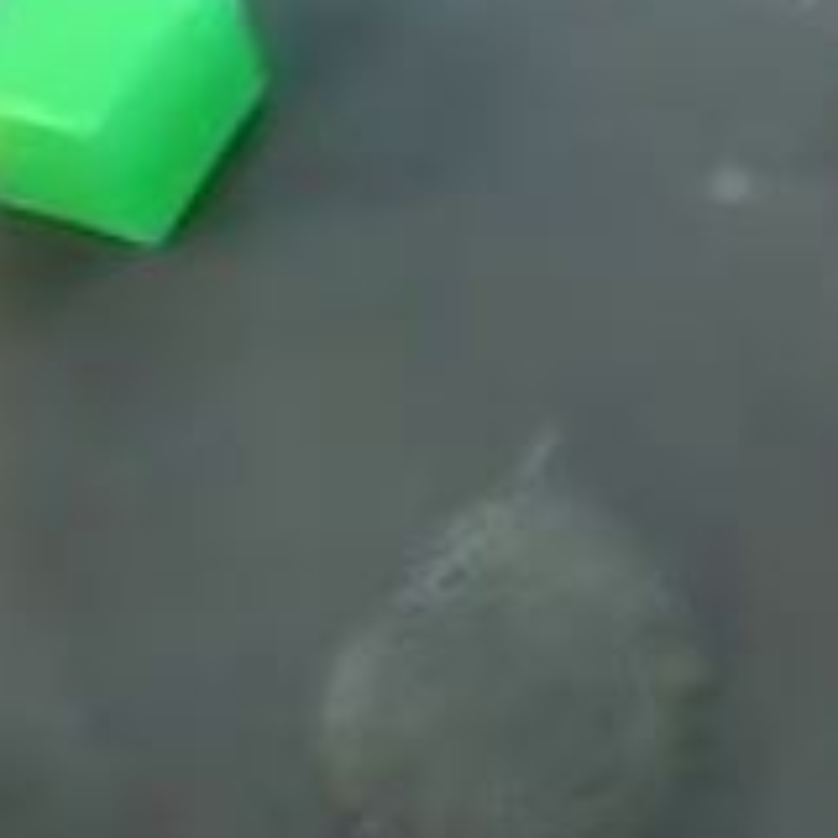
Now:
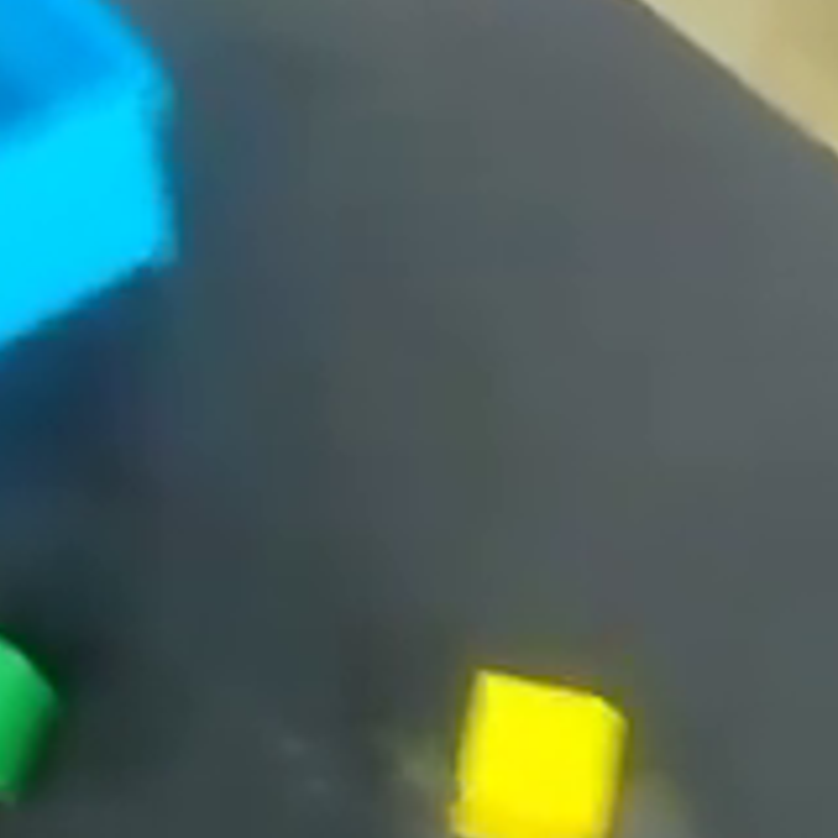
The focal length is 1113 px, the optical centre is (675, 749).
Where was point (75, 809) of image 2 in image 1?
[300, 255]
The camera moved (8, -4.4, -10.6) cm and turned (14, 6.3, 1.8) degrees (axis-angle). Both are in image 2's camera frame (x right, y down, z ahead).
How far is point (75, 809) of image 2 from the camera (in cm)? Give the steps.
Match in image 1: (300, 255)
Lens distortion: too large to triangulate
Depth ≈ 23.8 cm
